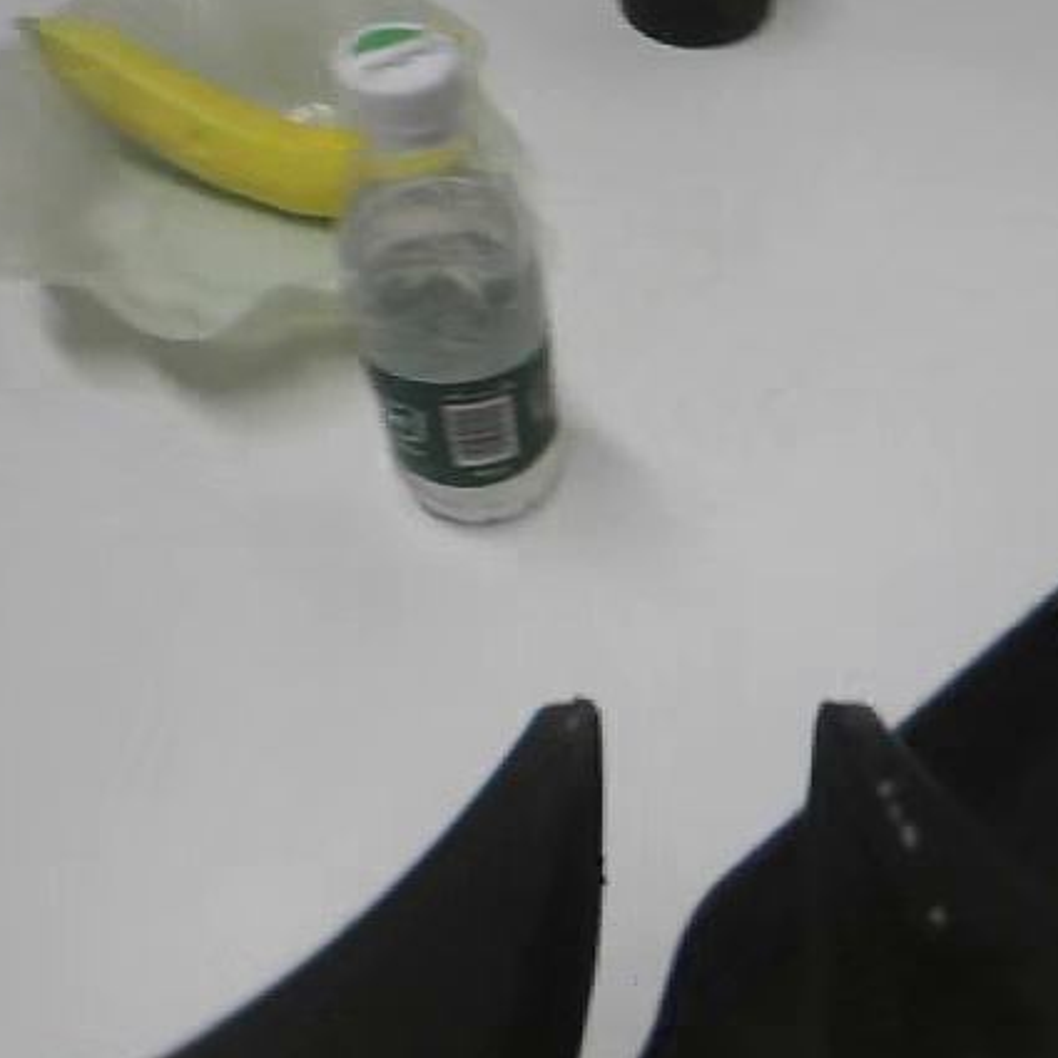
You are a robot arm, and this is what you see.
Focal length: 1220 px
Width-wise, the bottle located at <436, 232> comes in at 5 centimetres.
